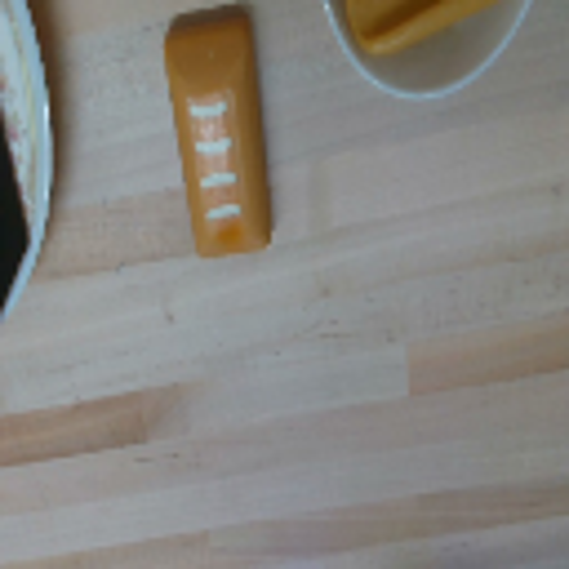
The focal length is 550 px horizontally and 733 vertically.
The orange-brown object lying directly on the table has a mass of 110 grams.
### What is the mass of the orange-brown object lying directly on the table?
Its mass is 110 grams.

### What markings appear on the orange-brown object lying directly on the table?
It bears a row of four short white stripes.

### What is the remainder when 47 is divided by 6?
The remainder is 5.

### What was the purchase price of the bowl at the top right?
Cannot be determined from the photo

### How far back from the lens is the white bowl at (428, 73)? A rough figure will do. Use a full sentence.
The distance between the lens and the white bowl at (428, 73) is 27 cm.

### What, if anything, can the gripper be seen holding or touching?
Nothing that can be clearly seen

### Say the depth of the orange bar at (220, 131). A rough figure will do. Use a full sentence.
The estimated depth of the orange bar at (220, 131) from the camera is 28 cm.

